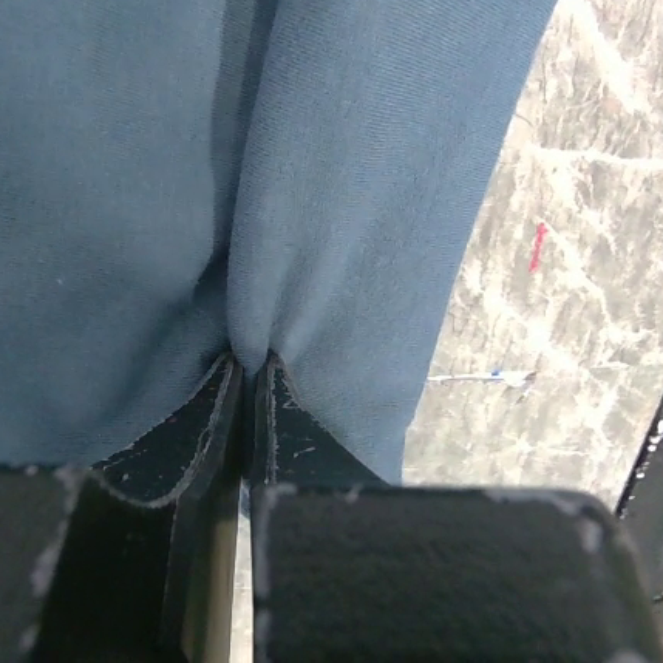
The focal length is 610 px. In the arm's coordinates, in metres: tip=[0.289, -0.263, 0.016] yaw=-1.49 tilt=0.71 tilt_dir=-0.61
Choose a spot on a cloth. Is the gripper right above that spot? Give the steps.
Cloth: at (101, 153)
Going straight down, the gripper lands at: (248, 362)
Offset right in the image ≈ -0.033 m
Offset up in the image ≈ 0.054 m
Image right, in the arm's axes = (cos(yaw), sin(yaw)) = (cos(-1.49), sin(-1.49)) = (0.081, -0.997)
Image up, in the arm's axes = (-sin(yaw), cos(yaw)) = (0.997, 0.081)
Move = offset right × image right + offset up × image up = -0.033 × (0.081, -0.997) + 0.054 × (0.997, 0.081) = (0.051, 0.037) m
Target = tip + move = (0.289, -0.263) + (0.051, 0.037) = (0.340, -0.226) m
Distance to move = √(0.051² + 0.037²) = 0.063 m
Lined up (within 0.02 m)? 0.063 ≥ 0.02, so no
